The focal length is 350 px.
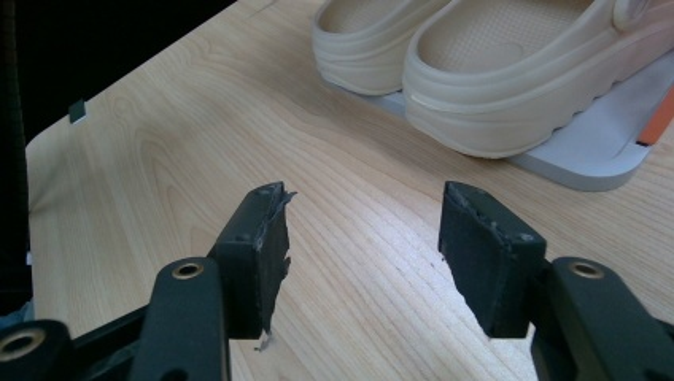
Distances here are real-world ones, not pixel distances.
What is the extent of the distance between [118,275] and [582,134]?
12.15 inches

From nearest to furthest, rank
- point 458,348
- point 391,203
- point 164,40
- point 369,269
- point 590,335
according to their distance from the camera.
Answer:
point 590,335
point 458,348
point 369,269
point 391,203
point 164,40

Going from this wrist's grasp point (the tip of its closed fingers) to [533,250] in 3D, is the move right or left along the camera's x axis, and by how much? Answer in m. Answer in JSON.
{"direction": "right", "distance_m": 0.031}

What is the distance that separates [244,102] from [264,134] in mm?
59

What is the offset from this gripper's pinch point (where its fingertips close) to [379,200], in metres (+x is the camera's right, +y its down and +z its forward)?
(0.018, 0.000, 0.102)

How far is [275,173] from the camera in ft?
0.84

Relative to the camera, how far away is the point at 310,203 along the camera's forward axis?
0.751 ft

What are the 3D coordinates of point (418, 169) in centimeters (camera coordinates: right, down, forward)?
(5.2, -1.3, 21.9)

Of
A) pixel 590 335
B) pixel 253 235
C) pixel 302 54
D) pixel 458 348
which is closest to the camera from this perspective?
pixel 590 335

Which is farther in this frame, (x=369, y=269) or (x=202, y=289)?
(x=369, y=269)

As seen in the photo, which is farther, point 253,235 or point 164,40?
point 164,40

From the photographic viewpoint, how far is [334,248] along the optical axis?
0.668 ft

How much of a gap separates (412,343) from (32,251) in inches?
12.84

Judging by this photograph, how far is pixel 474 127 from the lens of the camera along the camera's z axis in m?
0.17

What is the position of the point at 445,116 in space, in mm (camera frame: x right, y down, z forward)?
(55, -37, 175)

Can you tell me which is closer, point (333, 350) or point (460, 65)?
point (333, 350)

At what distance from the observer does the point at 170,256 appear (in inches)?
9.45

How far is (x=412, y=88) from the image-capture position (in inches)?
7.23

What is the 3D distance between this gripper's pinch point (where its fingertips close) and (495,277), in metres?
0.05

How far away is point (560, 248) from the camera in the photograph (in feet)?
0.54

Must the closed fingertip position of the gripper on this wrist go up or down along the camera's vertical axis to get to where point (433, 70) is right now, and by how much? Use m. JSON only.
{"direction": "up", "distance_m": 0.065}

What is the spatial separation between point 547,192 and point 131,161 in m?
0.34

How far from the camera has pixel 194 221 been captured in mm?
253

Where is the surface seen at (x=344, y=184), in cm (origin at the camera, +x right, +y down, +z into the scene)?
(0.5, -0.3, 23.0)

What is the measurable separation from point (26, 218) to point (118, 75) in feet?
0.78

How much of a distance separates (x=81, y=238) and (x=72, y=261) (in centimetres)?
2.0

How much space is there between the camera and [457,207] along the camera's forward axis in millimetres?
92
